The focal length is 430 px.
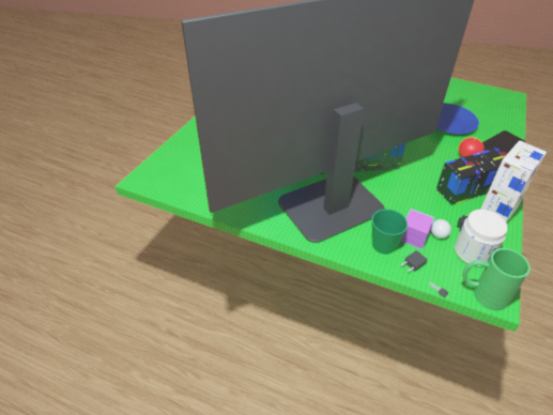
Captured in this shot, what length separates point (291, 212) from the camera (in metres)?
1.004

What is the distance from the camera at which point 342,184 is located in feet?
3.111

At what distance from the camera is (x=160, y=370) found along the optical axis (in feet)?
4.536

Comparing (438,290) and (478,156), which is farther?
(478,156)

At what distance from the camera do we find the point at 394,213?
3.007 feet

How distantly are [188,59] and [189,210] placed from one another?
0.462m

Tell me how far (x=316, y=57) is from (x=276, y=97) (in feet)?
0.318

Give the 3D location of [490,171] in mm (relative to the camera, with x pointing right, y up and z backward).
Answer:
(515, 87, -999)

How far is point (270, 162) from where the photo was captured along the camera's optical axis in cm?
83.3

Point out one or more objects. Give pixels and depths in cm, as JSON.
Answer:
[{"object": "charger", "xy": [415, 261], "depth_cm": 88.7}, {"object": "monitor", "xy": [317, 91], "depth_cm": 77.7}, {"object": "jar", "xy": [480, 235], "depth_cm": 84.2}, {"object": "block", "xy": [417, 229], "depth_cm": 90.5}]

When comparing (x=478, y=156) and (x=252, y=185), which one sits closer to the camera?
(x=252, y=185)

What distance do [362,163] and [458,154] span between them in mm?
303

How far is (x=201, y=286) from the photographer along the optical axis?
5.270 ft

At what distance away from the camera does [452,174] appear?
99.8 centimetres

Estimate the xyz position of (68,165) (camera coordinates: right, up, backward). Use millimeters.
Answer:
(-977, 204, -2105)

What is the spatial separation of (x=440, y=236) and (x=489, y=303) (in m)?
0.179

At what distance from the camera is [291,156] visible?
852mm
